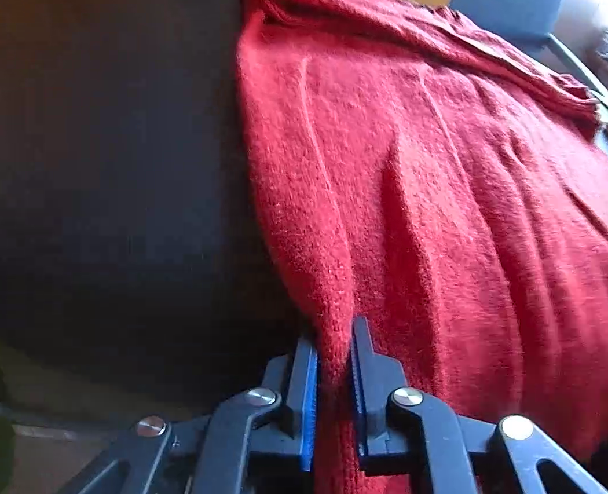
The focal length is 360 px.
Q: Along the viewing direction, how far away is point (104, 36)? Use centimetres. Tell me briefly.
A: About 22.4 cm from the camera.
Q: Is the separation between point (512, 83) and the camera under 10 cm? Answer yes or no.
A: no
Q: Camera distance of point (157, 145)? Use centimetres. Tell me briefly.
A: About 16.9 cm.
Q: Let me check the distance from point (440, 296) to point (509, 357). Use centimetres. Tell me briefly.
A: Somewhere around 4.3 cm.
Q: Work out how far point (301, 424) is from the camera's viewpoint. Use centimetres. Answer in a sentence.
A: I'd say 7.6 cm.
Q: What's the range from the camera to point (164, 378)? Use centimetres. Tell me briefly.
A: Looks like 11.2 cm.
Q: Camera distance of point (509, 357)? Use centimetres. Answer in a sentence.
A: Point (509, 357) sits about 12.8 cm away.
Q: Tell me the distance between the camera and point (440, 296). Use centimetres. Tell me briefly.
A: 13.5 cm, roughly.
